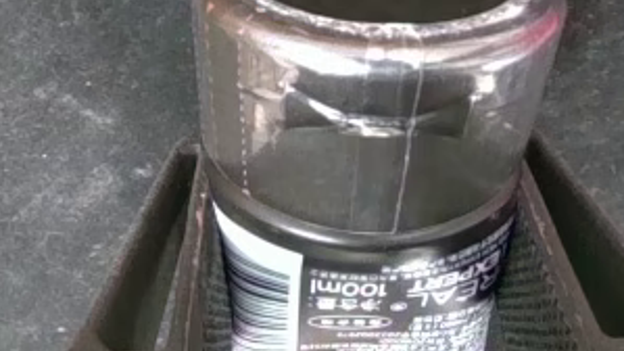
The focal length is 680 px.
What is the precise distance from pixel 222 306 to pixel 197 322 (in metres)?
0.02

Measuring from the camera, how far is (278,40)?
7.9 cm

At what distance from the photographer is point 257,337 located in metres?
0.11

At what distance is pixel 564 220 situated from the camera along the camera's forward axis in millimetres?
100

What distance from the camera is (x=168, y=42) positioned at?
118 mm

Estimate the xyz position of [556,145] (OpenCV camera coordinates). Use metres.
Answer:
(0.047, -0.006, 0.131)

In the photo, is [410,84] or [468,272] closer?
[410,84]

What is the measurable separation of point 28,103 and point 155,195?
0.04m

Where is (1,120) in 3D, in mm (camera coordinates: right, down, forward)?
(-58, -10, 124)

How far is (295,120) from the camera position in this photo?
84 millimetres

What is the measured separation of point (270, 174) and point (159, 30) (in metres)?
0.04

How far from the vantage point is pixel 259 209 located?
9.5 centimetres

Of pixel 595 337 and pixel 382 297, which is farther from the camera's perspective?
pixel 382 297

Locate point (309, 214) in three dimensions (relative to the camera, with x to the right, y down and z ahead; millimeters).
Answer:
(0, 5, 92)

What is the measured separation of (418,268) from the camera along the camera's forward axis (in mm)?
96

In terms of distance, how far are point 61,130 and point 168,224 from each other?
3.9 cm

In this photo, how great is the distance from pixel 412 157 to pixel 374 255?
0.02 meters

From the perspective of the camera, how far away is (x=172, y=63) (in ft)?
0.39

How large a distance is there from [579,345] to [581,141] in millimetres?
63

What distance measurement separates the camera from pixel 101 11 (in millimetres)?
115
